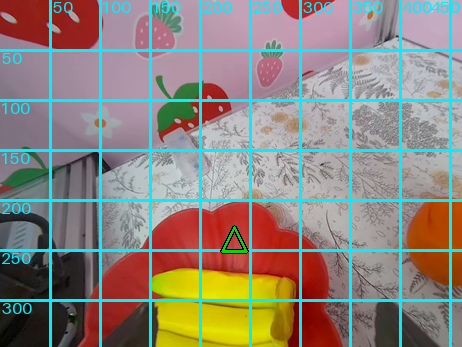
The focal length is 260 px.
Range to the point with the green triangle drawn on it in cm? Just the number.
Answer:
30.9
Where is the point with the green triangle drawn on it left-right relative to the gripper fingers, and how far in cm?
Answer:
left by 3.6
